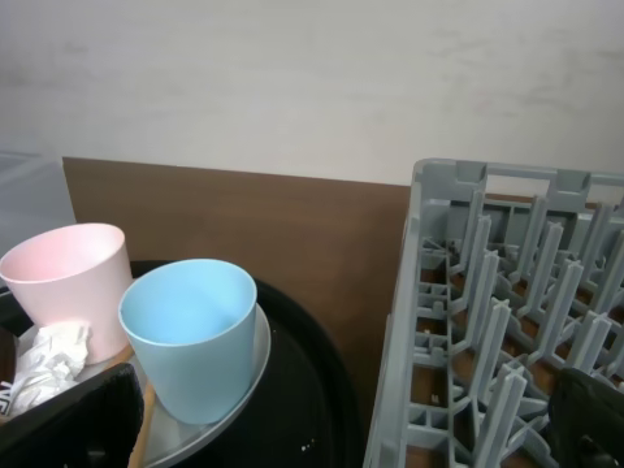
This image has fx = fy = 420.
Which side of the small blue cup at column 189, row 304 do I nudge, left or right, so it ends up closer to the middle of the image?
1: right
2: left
2
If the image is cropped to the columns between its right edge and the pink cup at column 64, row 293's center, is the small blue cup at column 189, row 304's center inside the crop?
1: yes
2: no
1
